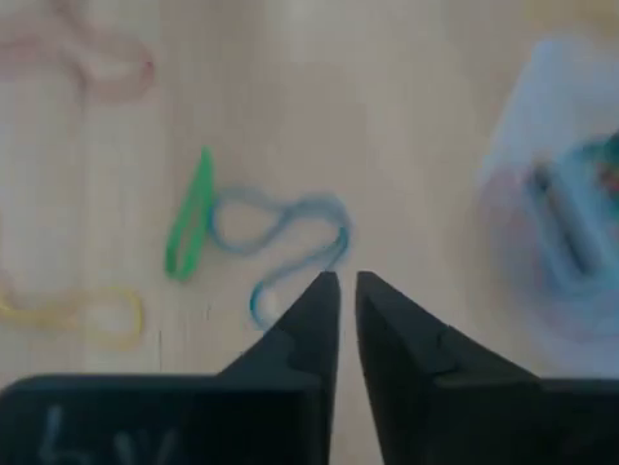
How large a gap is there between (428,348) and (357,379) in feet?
0.448

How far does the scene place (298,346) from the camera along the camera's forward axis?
0.222ft

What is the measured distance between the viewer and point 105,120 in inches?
9.94

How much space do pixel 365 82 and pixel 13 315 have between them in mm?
239

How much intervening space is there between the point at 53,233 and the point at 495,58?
29.7 cm

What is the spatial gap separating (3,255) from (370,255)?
0.192 meters

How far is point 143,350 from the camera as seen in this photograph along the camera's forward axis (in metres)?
0.197

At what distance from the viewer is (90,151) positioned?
0.243 metres

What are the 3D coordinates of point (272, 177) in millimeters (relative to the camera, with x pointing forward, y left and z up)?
(240, 21, 31)

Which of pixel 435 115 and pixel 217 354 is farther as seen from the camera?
pixel 435 115

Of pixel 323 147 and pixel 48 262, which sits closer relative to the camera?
pixel 48 262

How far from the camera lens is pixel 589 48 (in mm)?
294

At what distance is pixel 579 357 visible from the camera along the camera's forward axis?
0.662ft

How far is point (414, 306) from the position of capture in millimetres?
86

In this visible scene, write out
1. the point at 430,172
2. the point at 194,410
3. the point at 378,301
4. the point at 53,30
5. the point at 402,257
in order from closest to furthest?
the point at 194,410 < the point at 378,301 < the point at 402,257 < the point at 430,172 < the point at 53,30

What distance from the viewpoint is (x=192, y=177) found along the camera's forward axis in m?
0.237

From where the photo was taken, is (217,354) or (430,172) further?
(430,172)

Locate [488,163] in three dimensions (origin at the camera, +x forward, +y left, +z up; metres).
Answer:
(0.249, -0.105, 0.041)

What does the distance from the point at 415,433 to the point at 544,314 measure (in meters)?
0.175

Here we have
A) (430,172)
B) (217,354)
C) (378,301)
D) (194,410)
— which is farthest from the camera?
(430,172)

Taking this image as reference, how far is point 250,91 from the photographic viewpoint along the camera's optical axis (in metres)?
0.266

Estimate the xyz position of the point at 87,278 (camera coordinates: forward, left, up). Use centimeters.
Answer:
(21.1, 11.4, -2.3)

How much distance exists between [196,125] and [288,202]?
7.7 centimetres
